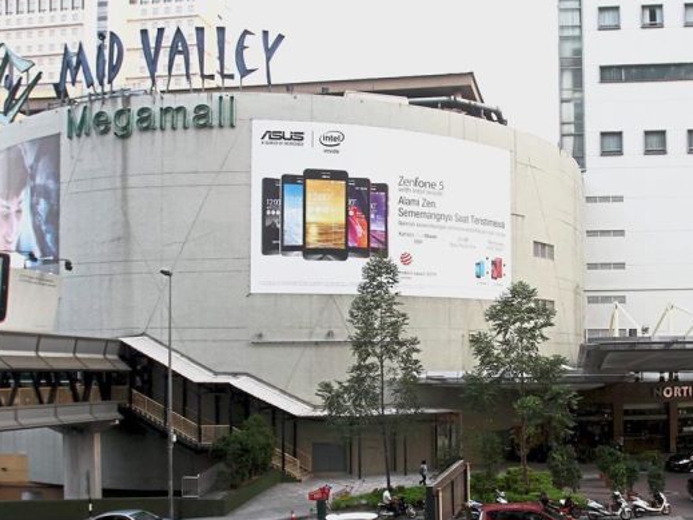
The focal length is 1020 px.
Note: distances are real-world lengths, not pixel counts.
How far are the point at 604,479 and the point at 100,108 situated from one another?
1339 inches

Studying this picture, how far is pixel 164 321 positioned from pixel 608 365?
2638 cm

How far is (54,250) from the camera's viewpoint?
196ft

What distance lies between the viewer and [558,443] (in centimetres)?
4666

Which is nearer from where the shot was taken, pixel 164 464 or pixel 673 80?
pixel 164 464

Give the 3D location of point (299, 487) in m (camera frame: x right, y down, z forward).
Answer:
(-2.37, 11.50, 51.68)

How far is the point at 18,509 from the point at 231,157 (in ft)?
72.0

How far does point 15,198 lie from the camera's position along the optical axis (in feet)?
204

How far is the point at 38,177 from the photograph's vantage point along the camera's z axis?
6053cm

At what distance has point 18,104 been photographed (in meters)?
63.7

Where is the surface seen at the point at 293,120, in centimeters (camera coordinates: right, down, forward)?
(-295, -769, 5652)

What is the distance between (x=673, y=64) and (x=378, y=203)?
30.5 m

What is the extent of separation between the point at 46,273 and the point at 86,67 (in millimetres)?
12431

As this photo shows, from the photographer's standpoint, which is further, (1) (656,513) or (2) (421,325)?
(2) (421,325)

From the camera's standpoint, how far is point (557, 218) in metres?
66.8

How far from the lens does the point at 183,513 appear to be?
43.2 metres

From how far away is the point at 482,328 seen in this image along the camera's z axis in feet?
197

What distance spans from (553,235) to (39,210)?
106 feet

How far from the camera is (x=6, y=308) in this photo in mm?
46934

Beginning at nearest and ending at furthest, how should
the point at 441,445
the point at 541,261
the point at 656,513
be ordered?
the point at 656,513, the point at 441,445, the point at 541,261

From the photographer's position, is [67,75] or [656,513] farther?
[67,75]

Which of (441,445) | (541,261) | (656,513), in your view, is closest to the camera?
(656,513)

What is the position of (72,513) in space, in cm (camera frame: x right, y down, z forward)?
(-1157, 1072, 4328)
